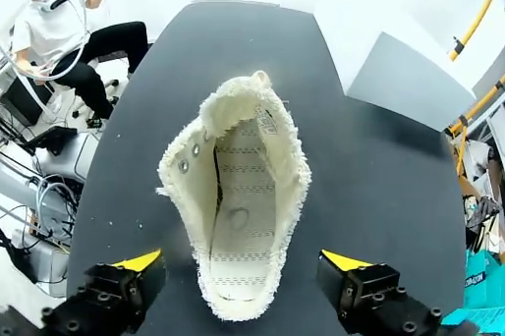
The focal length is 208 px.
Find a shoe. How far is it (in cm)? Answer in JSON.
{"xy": [236, 204], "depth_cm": 21.4}
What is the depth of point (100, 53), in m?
0.823
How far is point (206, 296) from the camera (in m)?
0.147
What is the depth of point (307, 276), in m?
0.199
